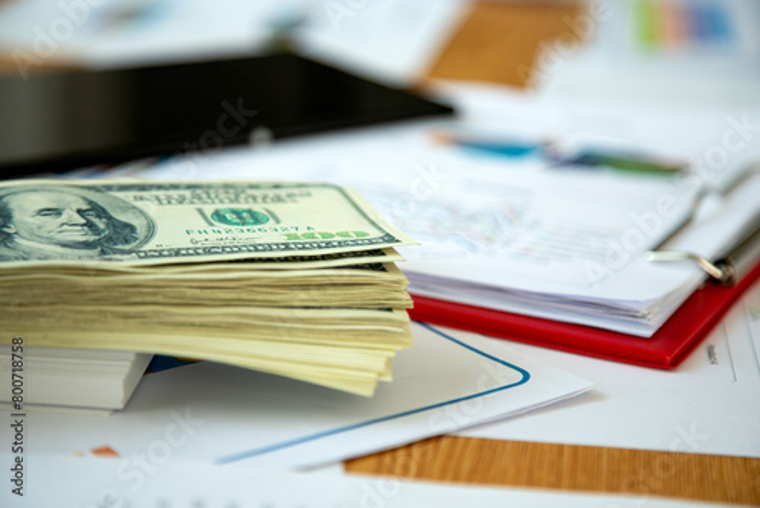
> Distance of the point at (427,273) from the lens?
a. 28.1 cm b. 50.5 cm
b
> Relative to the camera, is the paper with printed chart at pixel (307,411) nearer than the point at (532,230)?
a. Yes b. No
a
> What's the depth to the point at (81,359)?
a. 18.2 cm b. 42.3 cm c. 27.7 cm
b
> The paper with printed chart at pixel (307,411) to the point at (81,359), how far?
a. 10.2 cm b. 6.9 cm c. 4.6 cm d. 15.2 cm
b
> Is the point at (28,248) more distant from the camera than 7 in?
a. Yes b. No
a
